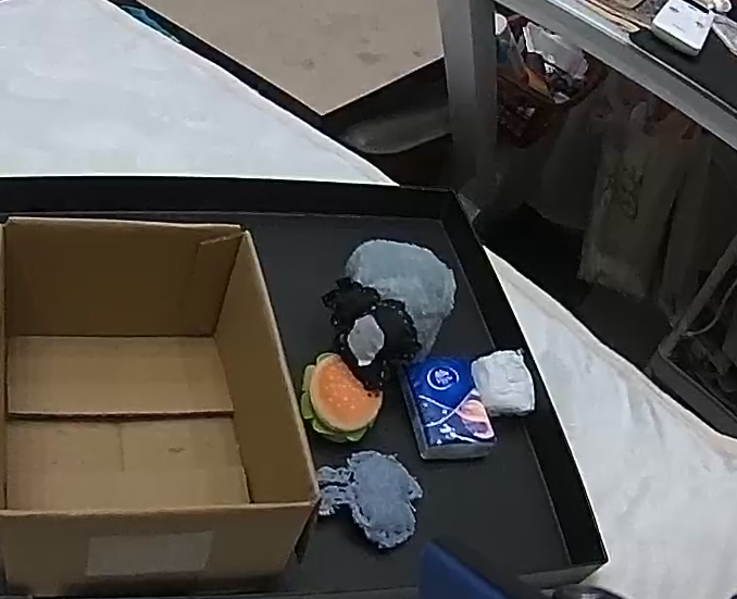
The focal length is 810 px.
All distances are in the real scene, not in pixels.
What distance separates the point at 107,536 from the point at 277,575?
121 mm

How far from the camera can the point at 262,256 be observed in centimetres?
62.8

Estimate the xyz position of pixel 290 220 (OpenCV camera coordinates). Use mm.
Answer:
(-64, -66, 669)

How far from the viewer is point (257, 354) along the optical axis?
46.5cm

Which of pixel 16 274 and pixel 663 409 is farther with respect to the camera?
pixel 663 409

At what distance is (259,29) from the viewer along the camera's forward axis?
93.4 centimetres

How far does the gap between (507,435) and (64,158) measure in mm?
438

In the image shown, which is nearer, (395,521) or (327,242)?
(395,521)

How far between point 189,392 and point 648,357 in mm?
756

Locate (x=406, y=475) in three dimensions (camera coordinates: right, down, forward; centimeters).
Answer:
(2.6, 11.1, 50.7)

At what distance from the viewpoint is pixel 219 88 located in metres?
0.79

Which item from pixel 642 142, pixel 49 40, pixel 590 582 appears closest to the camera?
pixel 590 582

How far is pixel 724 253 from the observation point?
35.46 inches

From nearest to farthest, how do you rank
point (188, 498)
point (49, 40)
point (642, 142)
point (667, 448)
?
point (188, 498) → point (667, 448) → point (49, 40) → point (642, 142)

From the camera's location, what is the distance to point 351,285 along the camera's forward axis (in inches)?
20.55

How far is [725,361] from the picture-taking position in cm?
99.3

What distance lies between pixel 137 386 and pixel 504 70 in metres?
0.58

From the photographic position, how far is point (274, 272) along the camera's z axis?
0.62 metres

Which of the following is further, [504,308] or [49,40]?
[49,40]

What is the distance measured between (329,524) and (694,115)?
0.42 metres

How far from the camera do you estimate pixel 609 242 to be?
984 mm

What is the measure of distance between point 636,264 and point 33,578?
2.669ft

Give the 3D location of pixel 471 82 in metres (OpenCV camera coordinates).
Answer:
(0.111, -0.219, 0.803)
